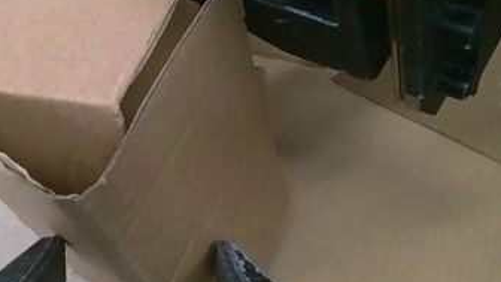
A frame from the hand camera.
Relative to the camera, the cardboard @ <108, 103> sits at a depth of 4.2 inches.
